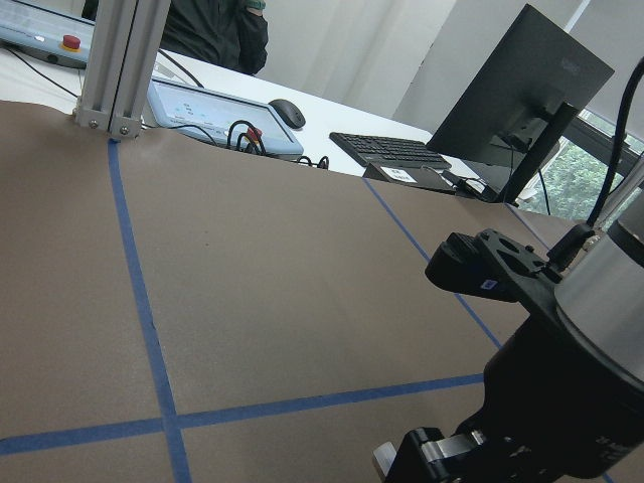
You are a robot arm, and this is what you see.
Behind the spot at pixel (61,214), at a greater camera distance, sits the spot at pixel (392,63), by 1.969 metres.
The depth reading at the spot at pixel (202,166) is 0.580 metres.
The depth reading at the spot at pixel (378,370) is 0.428 metres.
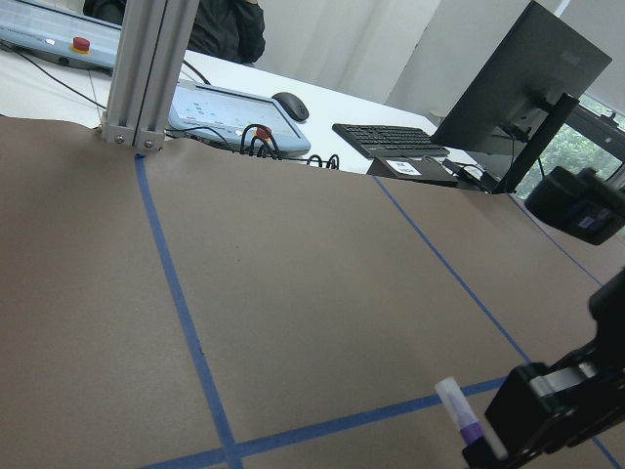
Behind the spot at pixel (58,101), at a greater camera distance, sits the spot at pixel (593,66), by 0.370 metres.
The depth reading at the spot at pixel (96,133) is 0.520 metres.
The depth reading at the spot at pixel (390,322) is 0.490 metres.
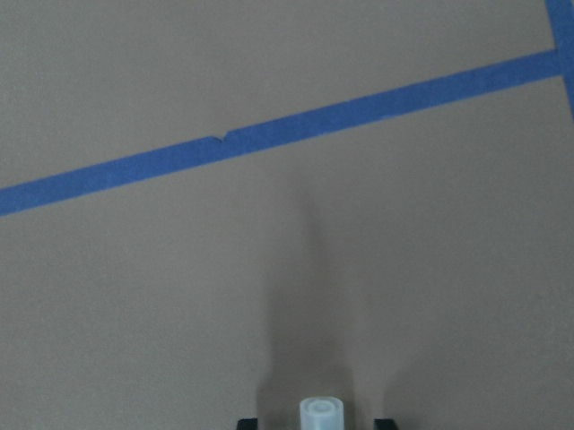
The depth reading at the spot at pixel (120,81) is 0.160 metres.
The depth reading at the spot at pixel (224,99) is 0.160 metres.
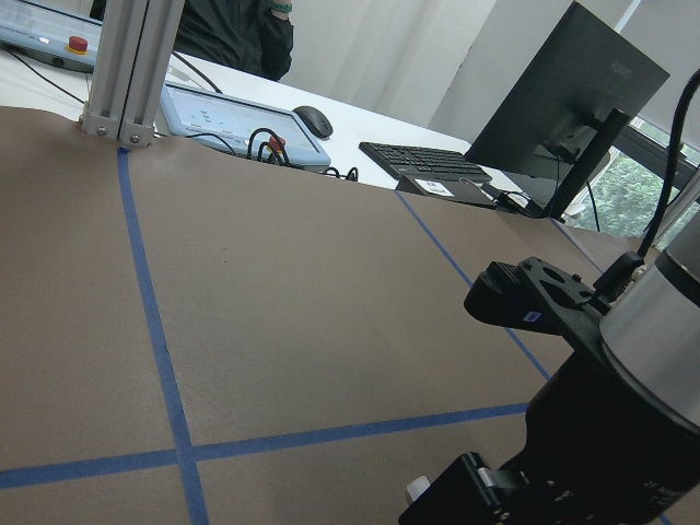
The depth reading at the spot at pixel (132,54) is 0.490 metres.
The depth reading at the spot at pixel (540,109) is 0.979 metres.
